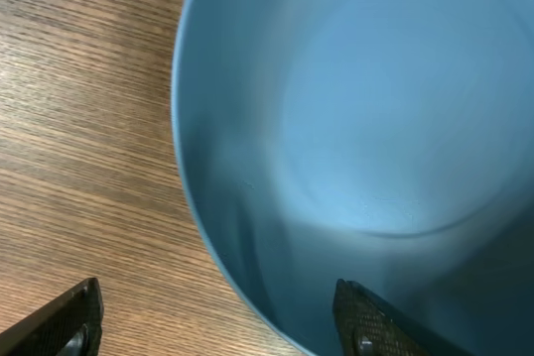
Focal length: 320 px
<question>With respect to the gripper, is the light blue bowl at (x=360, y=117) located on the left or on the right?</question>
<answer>Right.</answer>
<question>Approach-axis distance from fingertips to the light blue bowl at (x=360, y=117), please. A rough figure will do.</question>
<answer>3 inches.</answer>
